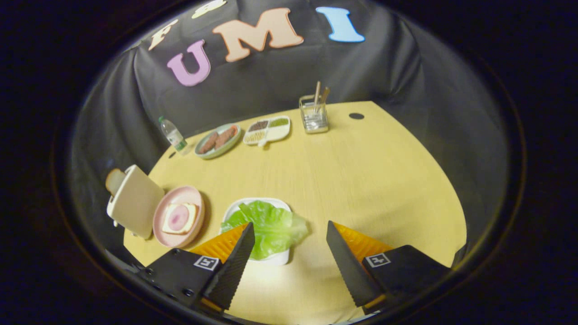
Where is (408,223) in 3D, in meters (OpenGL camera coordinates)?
(0.210, -0.122, -0.176)

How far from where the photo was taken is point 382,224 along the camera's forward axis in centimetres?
19.5

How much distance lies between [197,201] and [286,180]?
23.9 centimetres

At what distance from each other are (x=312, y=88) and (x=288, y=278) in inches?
31.09

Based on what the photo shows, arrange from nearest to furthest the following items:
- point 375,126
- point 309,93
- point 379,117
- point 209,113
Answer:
1. point 375,126
2. point 379,117
3. point 309,93
4. point 209,113

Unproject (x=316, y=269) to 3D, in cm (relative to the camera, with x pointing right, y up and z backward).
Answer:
(4.1, -18.6, -16.6)

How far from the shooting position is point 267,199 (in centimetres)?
28.8

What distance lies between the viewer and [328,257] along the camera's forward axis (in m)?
0.179

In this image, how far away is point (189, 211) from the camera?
0.288m

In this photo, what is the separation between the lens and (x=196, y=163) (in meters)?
0.481

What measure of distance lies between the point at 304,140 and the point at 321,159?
110mm

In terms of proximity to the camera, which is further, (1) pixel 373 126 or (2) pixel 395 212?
(1) pixel 373 126

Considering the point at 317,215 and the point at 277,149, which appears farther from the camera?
the point at 277,149

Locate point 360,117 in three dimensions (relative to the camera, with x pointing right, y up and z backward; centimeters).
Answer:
(26.8, 19.6, -49.1)

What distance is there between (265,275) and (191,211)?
0.240 meters

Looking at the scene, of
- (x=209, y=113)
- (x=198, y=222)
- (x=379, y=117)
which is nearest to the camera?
(x=198, y=222)

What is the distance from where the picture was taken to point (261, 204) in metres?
0.271

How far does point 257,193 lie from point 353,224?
0.211 meters

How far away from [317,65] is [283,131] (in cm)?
43.5

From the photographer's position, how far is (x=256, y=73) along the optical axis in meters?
0.587

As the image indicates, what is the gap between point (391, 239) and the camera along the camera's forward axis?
0.168m

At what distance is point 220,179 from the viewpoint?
0.379 m

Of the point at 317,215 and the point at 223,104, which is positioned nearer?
the point at 317,215
